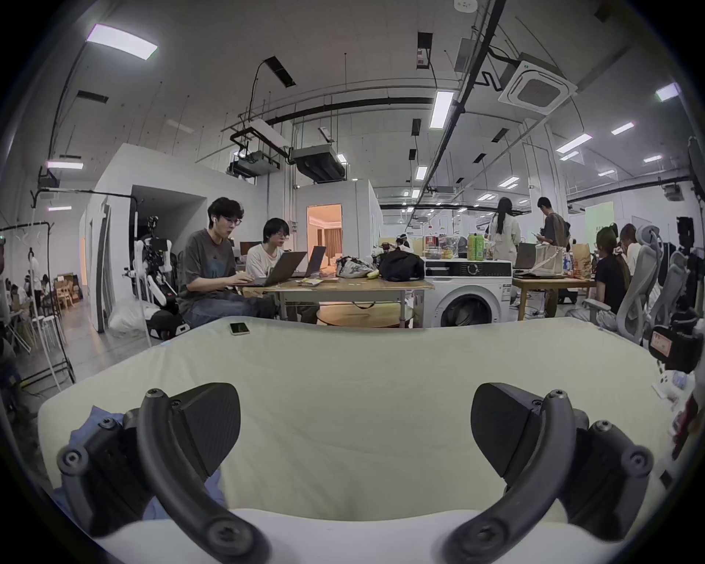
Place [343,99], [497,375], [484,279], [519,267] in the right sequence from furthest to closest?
[343,99], [519,267], [484,279], [497,375]

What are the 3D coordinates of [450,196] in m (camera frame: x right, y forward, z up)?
(3.890, 7.286, 3.440)

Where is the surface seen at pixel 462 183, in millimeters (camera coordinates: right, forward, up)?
(4526, 7285, 4118)

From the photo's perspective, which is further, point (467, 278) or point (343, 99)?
point (343, 99)

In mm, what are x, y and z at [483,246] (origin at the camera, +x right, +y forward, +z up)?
(776, 1073, 217)

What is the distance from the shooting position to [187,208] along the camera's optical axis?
12.495ft

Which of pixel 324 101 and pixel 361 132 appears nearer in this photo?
pixel 324 101

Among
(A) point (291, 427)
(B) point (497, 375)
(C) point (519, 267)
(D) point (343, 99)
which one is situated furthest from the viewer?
(D) point (343, 99)

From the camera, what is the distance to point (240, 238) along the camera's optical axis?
15.878ft

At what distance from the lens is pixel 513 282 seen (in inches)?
42.24

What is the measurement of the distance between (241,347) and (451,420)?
2.228 feet

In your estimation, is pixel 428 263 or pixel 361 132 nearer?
pixel 428 263

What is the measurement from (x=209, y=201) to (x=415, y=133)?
21.736 feet

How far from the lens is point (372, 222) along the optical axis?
647.2 centimetres

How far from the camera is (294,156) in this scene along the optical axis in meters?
4.587

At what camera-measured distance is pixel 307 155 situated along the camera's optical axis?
447.5 centimetres

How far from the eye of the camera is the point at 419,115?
15.958 ft

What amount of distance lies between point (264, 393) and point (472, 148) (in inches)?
357.81

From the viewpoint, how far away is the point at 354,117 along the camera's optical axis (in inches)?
196.41

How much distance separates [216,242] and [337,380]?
1186 millimetres

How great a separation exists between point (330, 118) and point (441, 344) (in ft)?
22.204

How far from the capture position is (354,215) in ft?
19.692

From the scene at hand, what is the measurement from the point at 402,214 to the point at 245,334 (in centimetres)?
789.0
